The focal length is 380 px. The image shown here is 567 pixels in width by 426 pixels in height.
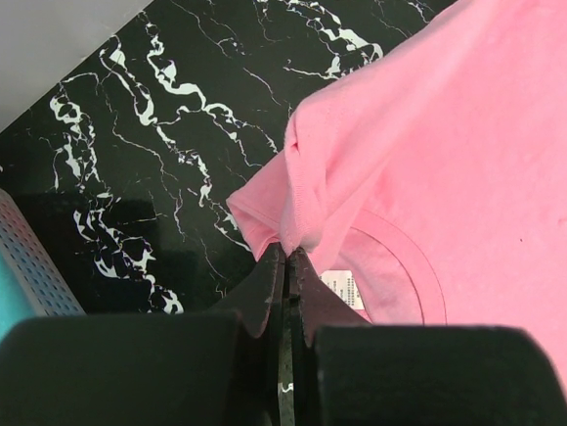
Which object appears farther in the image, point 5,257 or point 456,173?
point 456,173

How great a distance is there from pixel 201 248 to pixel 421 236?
18.8cm

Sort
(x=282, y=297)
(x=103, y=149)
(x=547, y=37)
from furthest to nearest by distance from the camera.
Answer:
1. (x=103, y=149)
2. (x=547, y=37)
3. (x=282, y=297)

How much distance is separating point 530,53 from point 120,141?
0.378 metres

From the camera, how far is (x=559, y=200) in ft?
0.959

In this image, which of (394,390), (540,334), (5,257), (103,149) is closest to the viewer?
(394,390)

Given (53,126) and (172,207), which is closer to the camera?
(172,207)

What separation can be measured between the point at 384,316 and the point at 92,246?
271mm

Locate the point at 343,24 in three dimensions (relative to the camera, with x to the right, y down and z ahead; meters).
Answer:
(0.056, -0.175, 0.351)

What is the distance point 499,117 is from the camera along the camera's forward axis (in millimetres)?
309

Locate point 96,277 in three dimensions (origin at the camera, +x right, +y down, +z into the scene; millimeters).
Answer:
(-173, 60, 354)

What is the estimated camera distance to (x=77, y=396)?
0.101ft

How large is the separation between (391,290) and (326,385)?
287mm

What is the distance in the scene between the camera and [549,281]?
0.285 m

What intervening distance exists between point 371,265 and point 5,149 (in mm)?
384

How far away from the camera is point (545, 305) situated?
283 mm

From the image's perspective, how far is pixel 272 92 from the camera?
35.2 centimetres

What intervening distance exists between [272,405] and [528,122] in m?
0.331

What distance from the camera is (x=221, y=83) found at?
363 millimetres

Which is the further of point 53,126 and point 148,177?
point 53,126

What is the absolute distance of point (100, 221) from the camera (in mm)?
363

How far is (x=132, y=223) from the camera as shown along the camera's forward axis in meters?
0.356

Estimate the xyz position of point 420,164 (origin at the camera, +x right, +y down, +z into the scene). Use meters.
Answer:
(0.114, -0.041, 0.313)
